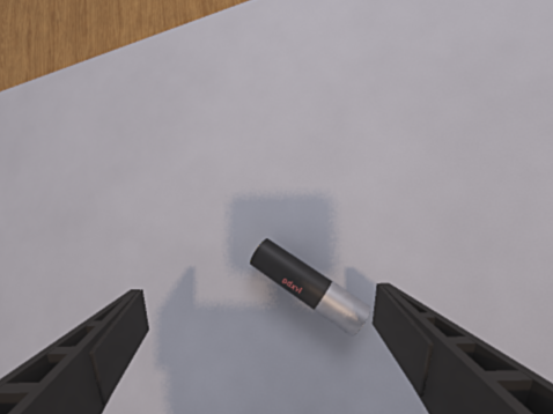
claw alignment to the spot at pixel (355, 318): right: 1.8 inches, down: 0.9 inches
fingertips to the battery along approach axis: 1.4 inches
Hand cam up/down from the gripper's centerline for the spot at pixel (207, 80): up
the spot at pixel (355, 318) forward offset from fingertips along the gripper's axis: 0.9 inches
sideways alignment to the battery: right: 1.0 inches
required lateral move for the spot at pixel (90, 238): left
